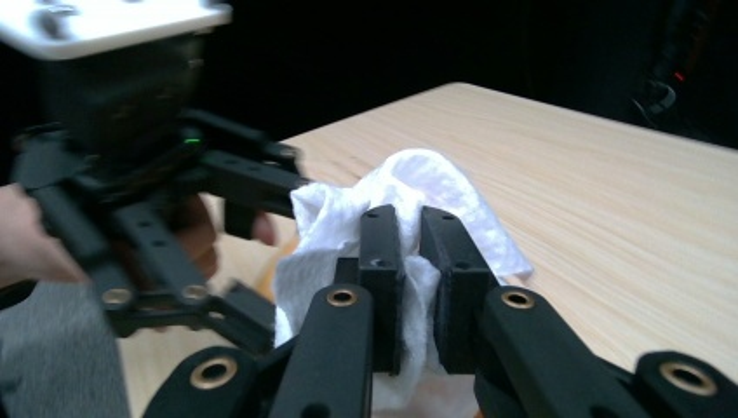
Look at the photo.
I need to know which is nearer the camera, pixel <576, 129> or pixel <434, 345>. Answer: Pixel <434, 345>.
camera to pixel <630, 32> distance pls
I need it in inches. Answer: 53.1 in.
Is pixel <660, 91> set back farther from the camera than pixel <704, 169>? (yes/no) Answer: Yes.
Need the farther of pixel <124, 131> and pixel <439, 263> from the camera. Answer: Pixel <124, 131>.
